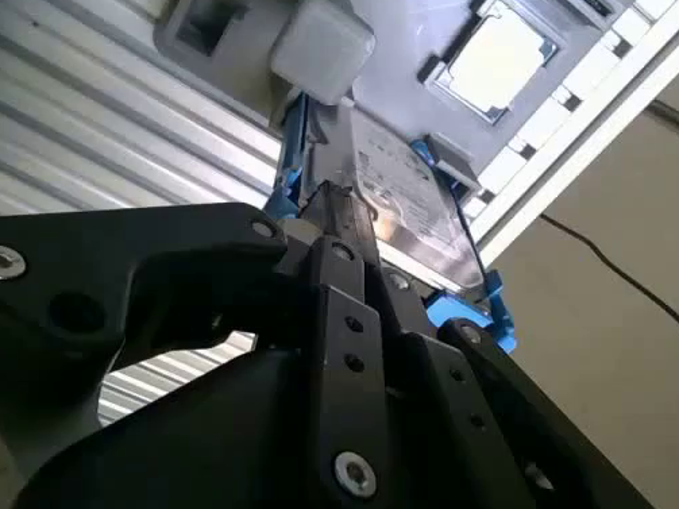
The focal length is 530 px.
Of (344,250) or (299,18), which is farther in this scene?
(299,18)

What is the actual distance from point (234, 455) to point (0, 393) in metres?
0.03

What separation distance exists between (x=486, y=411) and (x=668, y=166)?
1.44 metres

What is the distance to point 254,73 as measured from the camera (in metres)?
0.31

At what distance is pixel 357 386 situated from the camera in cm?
7.7

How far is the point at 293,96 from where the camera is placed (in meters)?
0.28

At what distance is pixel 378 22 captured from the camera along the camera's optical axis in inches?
11.78

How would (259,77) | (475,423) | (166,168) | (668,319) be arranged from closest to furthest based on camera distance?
1. (475,423)
2. (259,77)
3. (166,168)
4. (668,319)

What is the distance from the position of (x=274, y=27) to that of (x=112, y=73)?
10.3 cm

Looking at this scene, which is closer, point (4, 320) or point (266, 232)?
point (4, 320)

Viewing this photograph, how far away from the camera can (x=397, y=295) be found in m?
0.11

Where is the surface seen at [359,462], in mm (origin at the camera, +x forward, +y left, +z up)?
(65, -2, -25)

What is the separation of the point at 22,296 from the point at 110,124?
301 mm

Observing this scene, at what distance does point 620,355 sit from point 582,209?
1.869ft

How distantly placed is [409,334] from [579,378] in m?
1.80

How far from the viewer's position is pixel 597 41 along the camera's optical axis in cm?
31.1

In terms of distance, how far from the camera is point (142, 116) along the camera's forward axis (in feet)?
1.08

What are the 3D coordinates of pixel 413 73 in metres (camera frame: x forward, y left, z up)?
(0.316, -0.044, 0.108)

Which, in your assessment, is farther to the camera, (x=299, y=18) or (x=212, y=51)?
(x=212, y=51)

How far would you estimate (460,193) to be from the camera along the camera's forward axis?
12.78 inches

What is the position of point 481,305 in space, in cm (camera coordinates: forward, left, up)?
(22.9, -6.0, -2.2)

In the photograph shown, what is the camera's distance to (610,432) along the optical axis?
73.14 inches

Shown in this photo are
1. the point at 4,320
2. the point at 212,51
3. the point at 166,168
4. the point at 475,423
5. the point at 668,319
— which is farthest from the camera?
the point at 668,319
